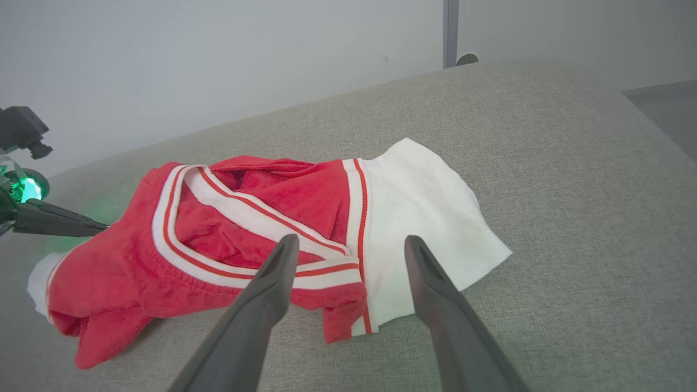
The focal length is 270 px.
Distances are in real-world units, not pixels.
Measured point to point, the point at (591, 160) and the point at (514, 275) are 122mm apart.
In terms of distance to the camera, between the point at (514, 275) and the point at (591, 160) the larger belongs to the point at (591, 160).
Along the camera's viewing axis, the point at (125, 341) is 191mm out.
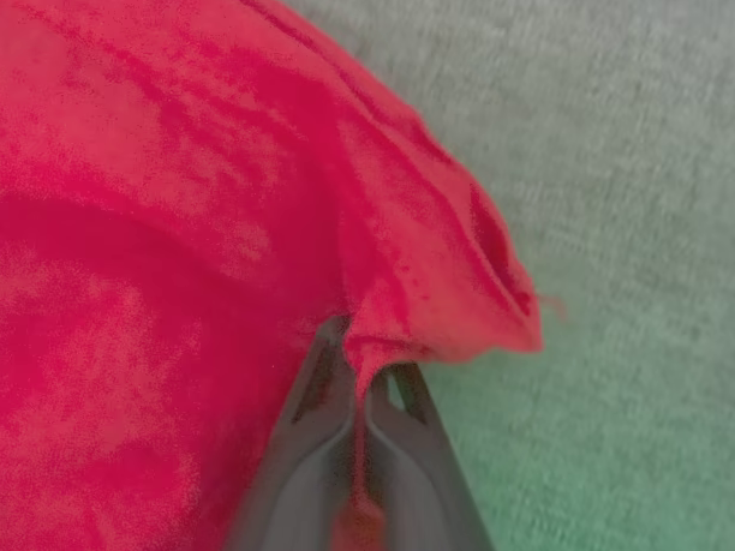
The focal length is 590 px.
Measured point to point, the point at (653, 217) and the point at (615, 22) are 40mm apart.
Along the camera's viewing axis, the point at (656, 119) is 116mm out.
